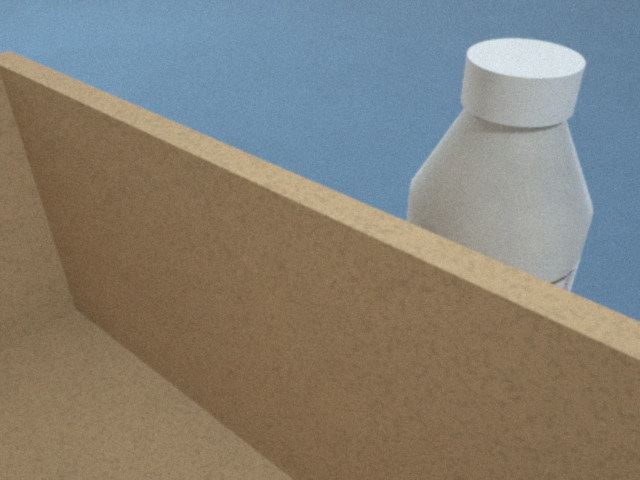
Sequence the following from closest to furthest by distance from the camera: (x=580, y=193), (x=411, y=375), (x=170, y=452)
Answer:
(x=411, y=375) → (x=580, y=193) → (x=170, y=452)

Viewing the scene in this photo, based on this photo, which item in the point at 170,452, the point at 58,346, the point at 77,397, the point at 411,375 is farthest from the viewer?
the point at 58,346

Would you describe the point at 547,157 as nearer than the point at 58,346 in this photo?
Yes

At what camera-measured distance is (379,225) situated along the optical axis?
0.135 meters

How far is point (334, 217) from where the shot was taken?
138mm

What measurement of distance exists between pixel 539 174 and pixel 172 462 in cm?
15.8

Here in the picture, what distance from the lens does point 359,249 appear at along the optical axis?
0.137 meters

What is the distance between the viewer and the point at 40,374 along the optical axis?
0.255 metres

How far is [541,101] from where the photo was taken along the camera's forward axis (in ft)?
0.505

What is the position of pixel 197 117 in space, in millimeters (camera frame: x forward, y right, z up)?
(464, -92, 92)

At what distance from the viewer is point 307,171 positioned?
39.6cm

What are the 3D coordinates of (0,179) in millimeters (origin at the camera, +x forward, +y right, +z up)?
(236, -122, 23)

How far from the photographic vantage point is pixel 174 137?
0.171 m

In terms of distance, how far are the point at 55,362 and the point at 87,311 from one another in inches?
1.07

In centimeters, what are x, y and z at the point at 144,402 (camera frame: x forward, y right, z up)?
(24.3, -6.9, -6.4)

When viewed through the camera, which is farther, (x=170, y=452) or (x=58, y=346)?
(x=58, y=346)

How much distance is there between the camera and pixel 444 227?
173 millimetres

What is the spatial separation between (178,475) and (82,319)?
0.099 m

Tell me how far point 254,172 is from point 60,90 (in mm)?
86

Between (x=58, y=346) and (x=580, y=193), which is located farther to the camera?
(x=58, y=346)

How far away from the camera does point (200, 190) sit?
0.169 m

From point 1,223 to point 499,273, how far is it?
202 millimetres
